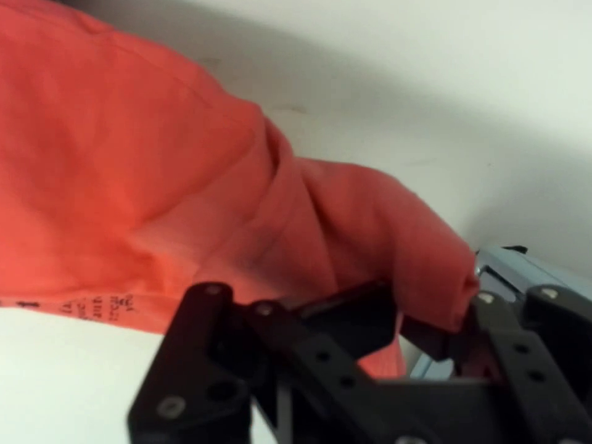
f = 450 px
<question>How far is point (219, 227) from where the picture was taken? Tell me briefly.</question>
<answer>Along the camera's viewing axis, point (219, 227) is 153 millimetres out.</answer>
<question>Between the cloth at (100, 166) and point (267, 312), what's closest to the camera? Answer in a sentence.</question>
<answer>Of the cloth at (100, 166) and point (267, 312), the lower depth value goes to point (267, 312).</answer>
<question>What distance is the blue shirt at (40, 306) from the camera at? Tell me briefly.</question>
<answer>No blue shirt in view, so I can't say.</answer>
